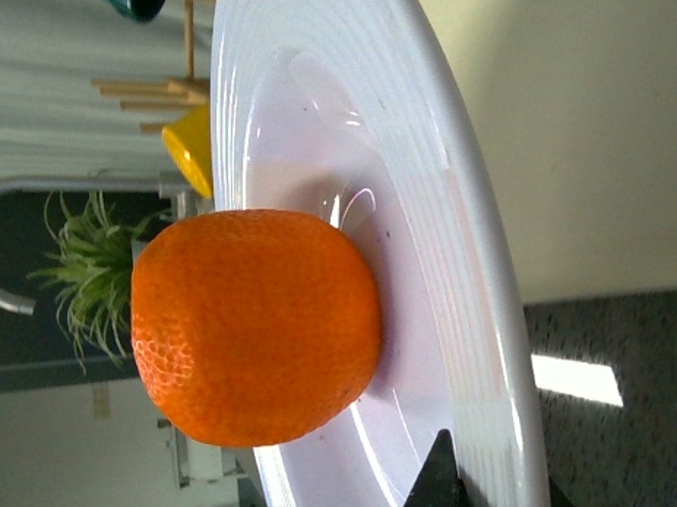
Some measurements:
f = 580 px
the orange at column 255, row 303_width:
6 cm.
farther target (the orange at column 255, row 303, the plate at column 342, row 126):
The plate.
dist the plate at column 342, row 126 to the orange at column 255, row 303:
6 cm.
